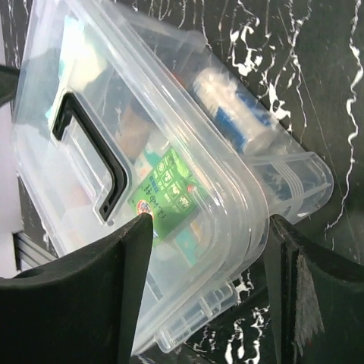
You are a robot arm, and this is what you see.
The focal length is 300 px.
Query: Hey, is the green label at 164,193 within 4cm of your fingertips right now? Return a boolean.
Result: True
